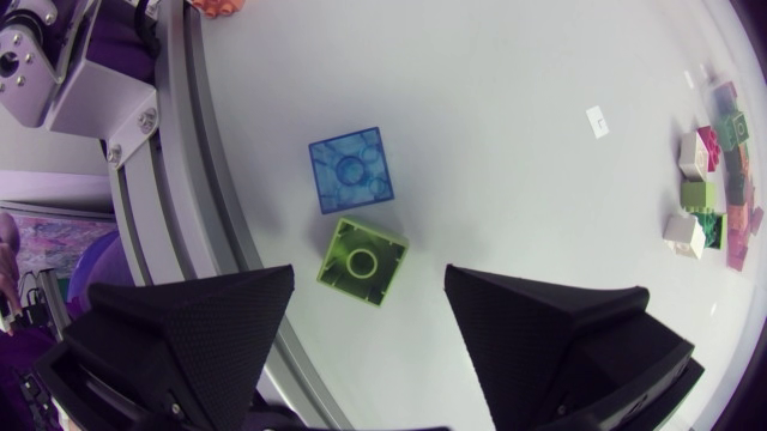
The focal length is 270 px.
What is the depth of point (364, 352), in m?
0.14
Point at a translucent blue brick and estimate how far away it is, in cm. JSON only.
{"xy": [350, 167], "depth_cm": 11.4}
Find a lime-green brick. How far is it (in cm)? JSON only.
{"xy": [366, 250], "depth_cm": 11.4}
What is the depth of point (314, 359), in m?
0.14
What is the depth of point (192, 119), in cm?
11.8
